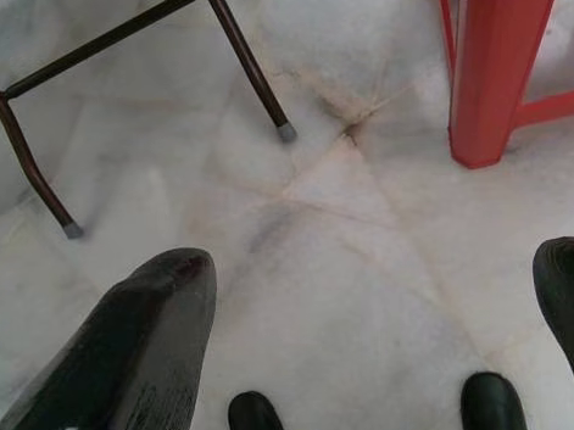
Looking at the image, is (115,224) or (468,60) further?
(115,224)

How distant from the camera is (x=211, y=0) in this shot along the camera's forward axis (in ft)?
2.17

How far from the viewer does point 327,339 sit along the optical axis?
652mm

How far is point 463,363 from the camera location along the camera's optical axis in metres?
0.59

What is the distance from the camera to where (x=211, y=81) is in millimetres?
816

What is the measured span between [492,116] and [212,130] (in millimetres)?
443

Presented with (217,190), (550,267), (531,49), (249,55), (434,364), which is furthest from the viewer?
(217,190)

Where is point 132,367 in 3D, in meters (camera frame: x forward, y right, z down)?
(0.062, -0.019, 0.019)

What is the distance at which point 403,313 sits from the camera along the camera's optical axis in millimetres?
624

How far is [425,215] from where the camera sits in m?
0.64

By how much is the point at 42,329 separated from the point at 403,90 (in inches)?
27.31

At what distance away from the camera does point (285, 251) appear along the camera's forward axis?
699 mm

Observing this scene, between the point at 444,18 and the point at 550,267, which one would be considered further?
the point at 444,18

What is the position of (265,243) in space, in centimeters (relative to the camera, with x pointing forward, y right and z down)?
(71.3, -3.1, 4.2)

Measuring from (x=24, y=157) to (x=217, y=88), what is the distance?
314 millimetres

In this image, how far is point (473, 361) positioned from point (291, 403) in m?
0.24

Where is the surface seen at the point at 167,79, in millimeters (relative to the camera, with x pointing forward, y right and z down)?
(853, -200, -227)

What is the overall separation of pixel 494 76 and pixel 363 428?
44.5 centimetres

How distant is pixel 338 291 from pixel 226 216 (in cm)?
20.8

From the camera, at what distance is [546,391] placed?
21.65 inches

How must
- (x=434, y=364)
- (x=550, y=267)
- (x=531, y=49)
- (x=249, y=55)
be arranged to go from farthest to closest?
(x=249, y=55) > (x=434, y=364) > (x=531, y=49) > (x=550, y=267)

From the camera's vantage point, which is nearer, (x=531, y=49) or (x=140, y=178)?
(x=531, y=49)

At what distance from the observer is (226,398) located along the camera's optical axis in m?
0.68
